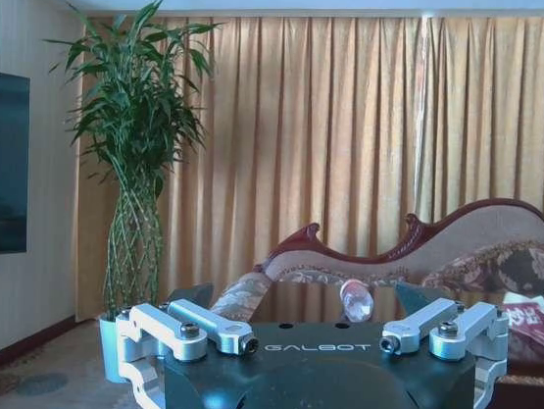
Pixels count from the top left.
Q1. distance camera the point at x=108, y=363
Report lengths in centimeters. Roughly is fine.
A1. I'd say 217 centimeters.

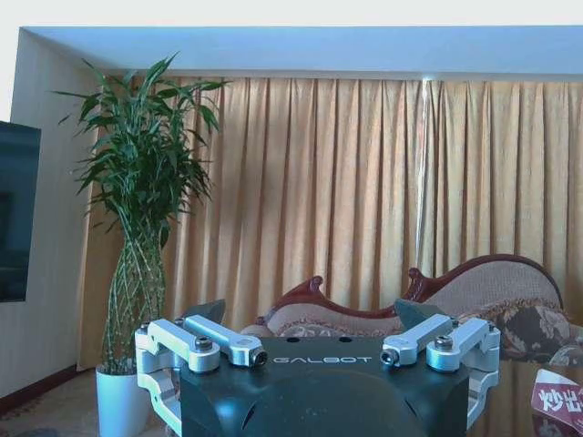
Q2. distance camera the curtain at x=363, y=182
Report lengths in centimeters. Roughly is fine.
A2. I'd say 268 centimeters.

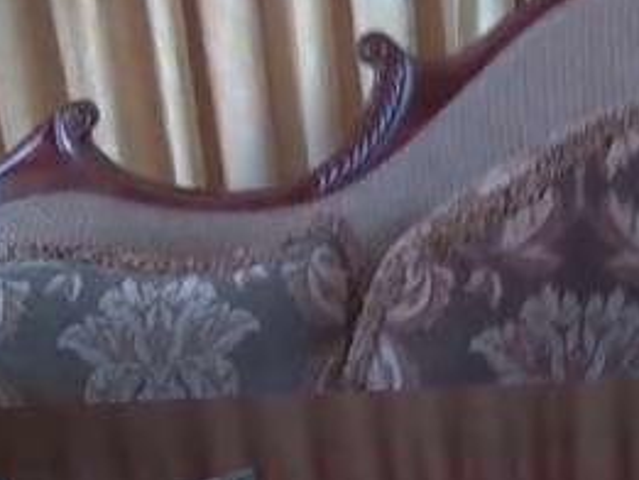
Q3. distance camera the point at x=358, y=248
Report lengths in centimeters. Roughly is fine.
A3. I'd say 161 centimeters.

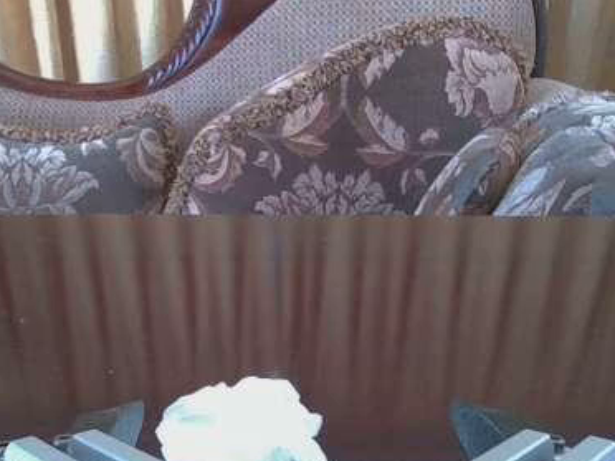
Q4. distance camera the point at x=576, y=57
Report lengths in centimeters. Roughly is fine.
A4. I'd say 215 centimeters.

